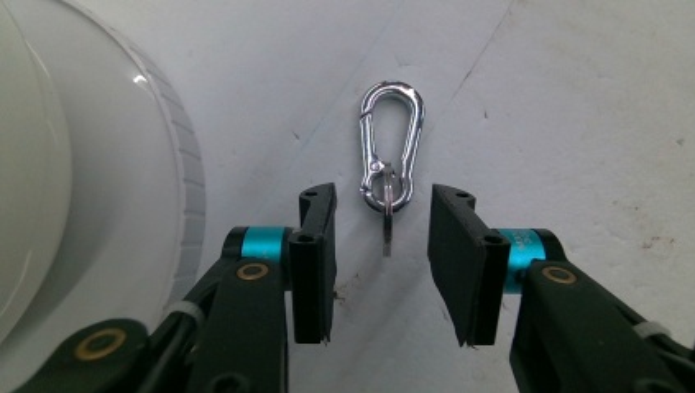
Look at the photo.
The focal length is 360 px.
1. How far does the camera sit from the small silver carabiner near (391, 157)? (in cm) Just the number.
12.9
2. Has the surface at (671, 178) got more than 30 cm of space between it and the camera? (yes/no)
no
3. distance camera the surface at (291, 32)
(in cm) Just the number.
13.3
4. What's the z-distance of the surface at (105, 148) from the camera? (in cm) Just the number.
11.4
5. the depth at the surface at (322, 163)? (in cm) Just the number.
12.8
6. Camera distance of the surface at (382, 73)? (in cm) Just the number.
13.2
